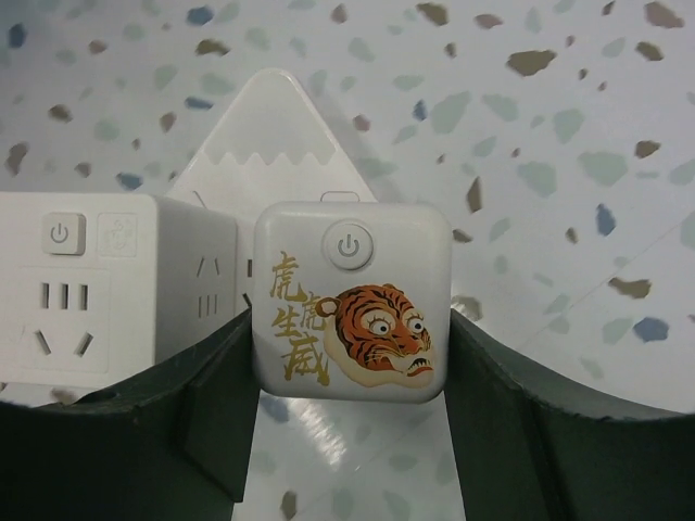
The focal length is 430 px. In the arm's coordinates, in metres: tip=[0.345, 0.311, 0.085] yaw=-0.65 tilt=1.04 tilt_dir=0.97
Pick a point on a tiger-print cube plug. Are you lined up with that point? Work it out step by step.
Tiger-print cube plug: at (348, 304)
Going straight down, the gripper lands at: (352, 318)
Error right in the image ≈ 0.002 m
Error up in the image ≈ 0.003 m
Image right, in the arm's axes = (cos(yaw), sin(yaw)) = (cos(-0.65), sin(-0.65)) = (0.796, -0.605)
Image up, in the arm's axes = (-sin(yaw), cos(yaw)) = (0.605, 0.796)
Move = error right * image right + error up * image up = 0.002 * (0.796, -0.605) + 0.003 * (0.605, 0.796) = (0.003, 0.001) m
Goal = tip + move = (0.345, 0.311) + (0.003, 0.001) = (0.348, 0.312) m
Distance to move = sqrt(0.003^2 + 0.001^2) = 0.003 m
Lined up (within 0.02 m)? 0.003 < 0.02, so yes
